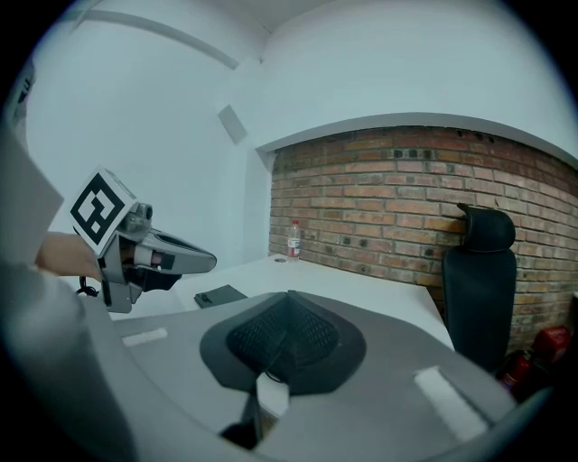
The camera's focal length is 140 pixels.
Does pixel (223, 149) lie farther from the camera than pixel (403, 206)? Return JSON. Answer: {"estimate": true}
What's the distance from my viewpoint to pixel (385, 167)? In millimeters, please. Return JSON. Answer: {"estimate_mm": 500}
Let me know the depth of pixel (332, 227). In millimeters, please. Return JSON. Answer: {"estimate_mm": 654}
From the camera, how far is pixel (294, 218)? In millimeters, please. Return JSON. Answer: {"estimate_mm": 784}
